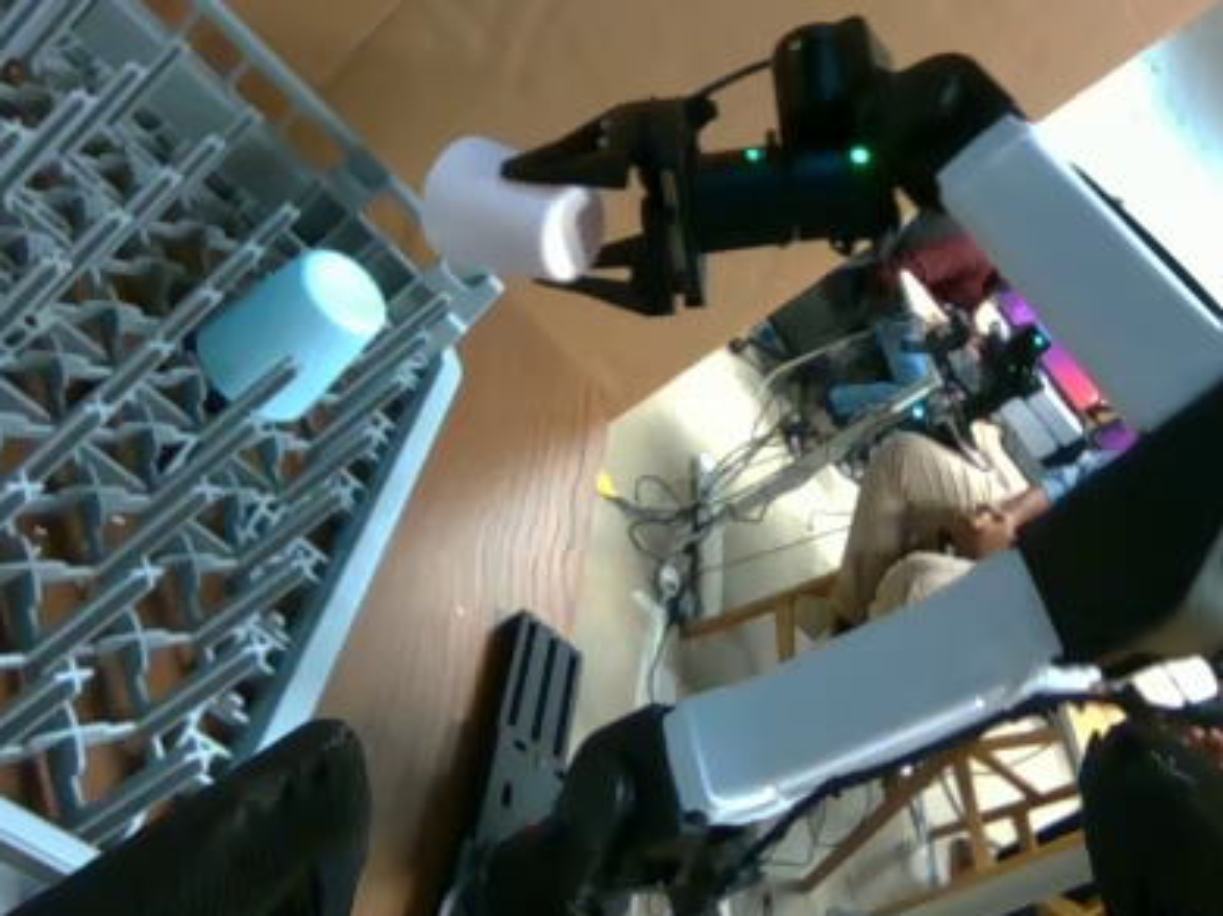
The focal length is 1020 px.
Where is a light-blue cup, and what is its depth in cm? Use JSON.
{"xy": [304, 317], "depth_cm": 54.6}
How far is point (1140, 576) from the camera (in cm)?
41.7
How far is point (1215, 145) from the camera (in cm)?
339.7
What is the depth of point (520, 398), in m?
0.881
